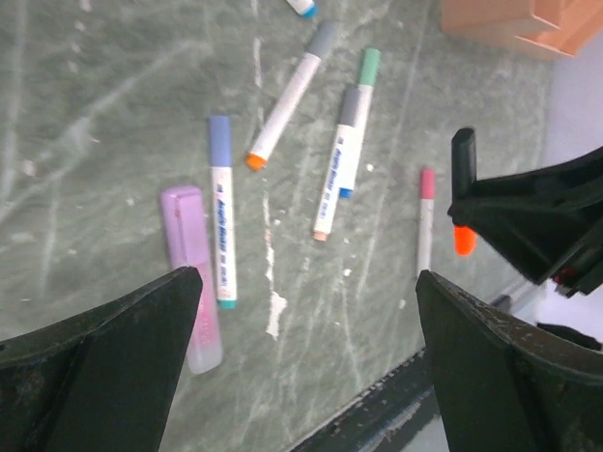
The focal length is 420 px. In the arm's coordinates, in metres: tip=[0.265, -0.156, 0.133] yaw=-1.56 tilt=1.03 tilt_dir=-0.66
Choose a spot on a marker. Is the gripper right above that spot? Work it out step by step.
Marker: at (326, 35)
Going straight down, the gripper lands at: (152, 233)
Offset right in the image ≈ 0.131 m
Offset up in the image ≈ 0.133 m
Image right, in the arm's axes = (cos(yaw), sin(yaw)) = (cos(-1.56), sin(-1.56)) = (0.011, -1.000)
Image up, in the arm's axes = (-sin(yaw), cos(yaw)) = (1.000, 0.011)
Move = offset right × image right + offset up × image up = 0.131 × (0.011, -1.000) + 0.133 × (1.000, 0.011) = (0.134, -0.130) m
Target = tip + move = (0.265, -0.156) + (0.134, -0.130) = (0.399, -0.286) m
Distance to move = √(0.134² + (-0.130)²) = 0.187 m
Lined up (within 0.02 m)? 0.187 ≥ 0.02, so no
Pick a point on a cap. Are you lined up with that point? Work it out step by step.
Cap: at (217, 120)
Going straight down, the gripper lands at: (152, 233)
Offset right in the image ≈ 0.039 m
Offset up in the image ≈ 0.065 m
Image right, in the arm's axes = (cos(yaw), sin(yaw)) = (cos(-1.56), sin(-1.56)) = (0.011, -1.000)
Image up, in the arm's axes = (-sin(yaw), cos(yaw)) = (1.000, 0.011)
Move = offset right × image right + offset up × image up = 0.039 × (0.011, -1.000) + 0.065 × (1.000, 0.011) = (0.065, -0.038) m
Target = tip + move = (0.265, -0.156) + (0.065, -0.038) = (0.330, -0.194) m
Distance to move = √(0.065² + (-0.038)²) = 0.075 m
Lined up (within 0.02 m)? 0.075 ≥ 0.02, so no
